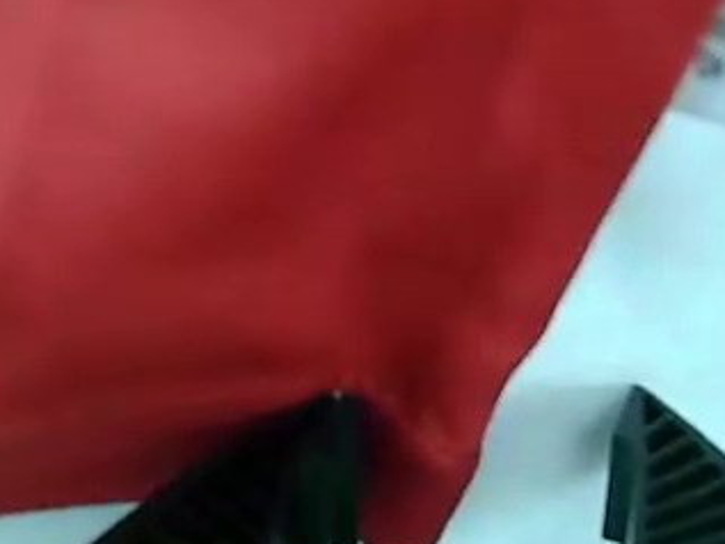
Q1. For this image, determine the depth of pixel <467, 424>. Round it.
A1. Measured from the camera, pixel <467, 424> is 0.13 metres away.

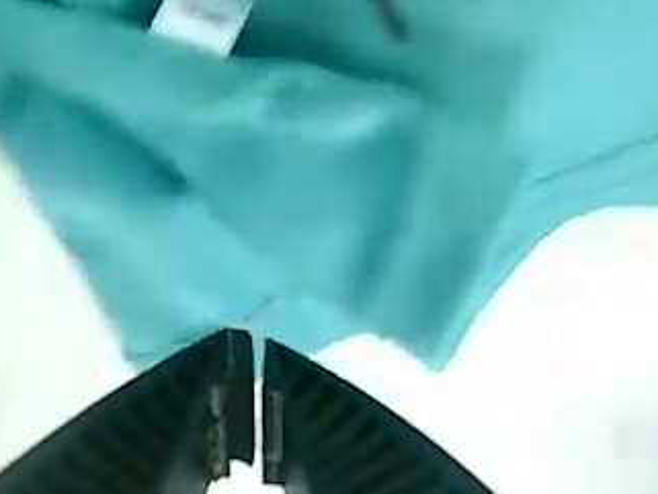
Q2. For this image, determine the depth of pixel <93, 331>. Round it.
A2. Measured from the camera, pixel <93, 331> is 0.21 metres away.

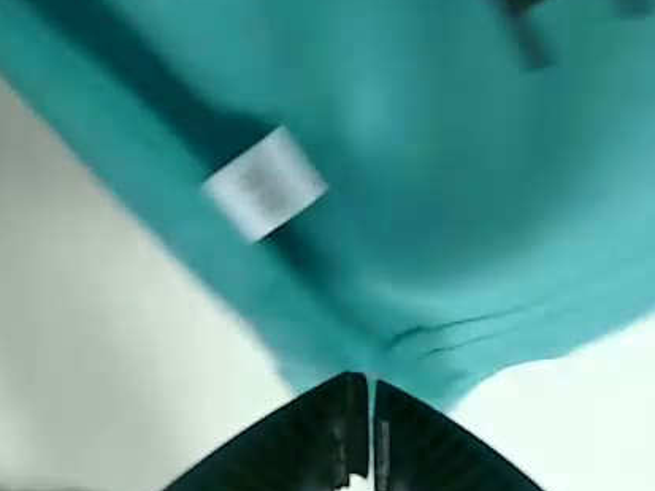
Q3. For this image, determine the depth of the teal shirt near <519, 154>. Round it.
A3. Measured from the camera, the teal shirt near <519, 154> is 0.13 metres away.

